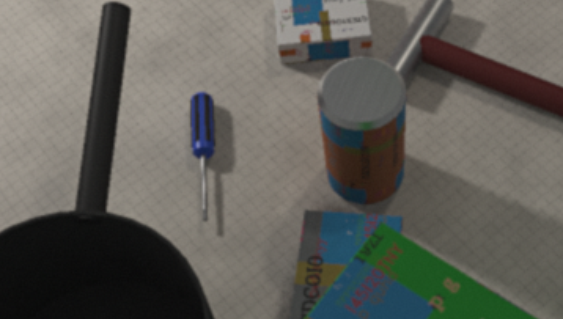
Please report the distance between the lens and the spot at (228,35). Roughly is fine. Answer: 850 mm.
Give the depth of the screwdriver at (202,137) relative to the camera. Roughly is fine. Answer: 769 mm.
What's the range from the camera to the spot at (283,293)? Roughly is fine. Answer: 706 mm.
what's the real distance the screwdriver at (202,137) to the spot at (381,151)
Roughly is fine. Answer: 176 mm.
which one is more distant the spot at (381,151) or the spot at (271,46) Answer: The spot at (271,46).
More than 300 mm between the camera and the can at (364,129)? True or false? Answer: True.
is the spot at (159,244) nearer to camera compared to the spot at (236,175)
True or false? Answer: True.
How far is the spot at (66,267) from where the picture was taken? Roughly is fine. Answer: 693 mm.
